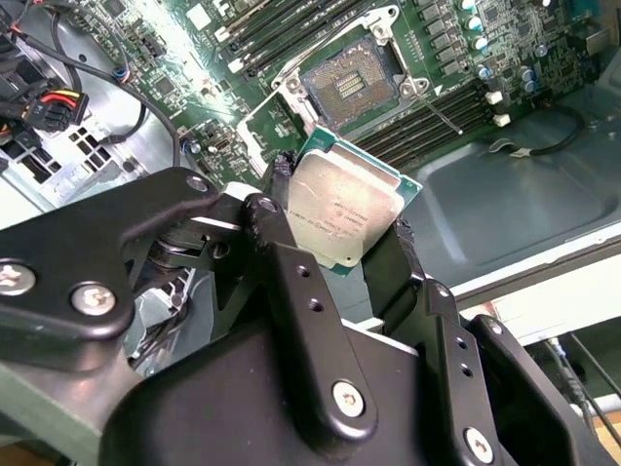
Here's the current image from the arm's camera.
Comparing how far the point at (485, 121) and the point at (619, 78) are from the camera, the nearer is the point at (619, 78).
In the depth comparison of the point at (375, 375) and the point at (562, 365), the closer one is the point at (375, 375).
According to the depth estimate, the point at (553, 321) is 21.9 cm from the camera.
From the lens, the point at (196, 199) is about 10.0 cm away.
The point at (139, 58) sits 28.1 cm from the camera.
